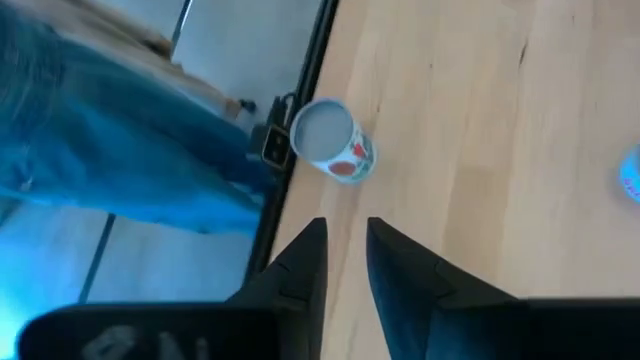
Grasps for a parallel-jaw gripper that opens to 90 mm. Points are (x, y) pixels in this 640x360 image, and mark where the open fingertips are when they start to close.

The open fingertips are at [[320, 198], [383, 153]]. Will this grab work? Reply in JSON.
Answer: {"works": false, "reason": "slips"}

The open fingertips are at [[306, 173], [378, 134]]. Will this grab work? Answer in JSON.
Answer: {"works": true}

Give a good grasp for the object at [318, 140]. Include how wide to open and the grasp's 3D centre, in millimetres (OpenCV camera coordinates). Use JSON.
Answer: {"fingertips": [[308, 173], [363, 110]], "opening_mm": 87, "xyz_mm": [17, -37, 342]}

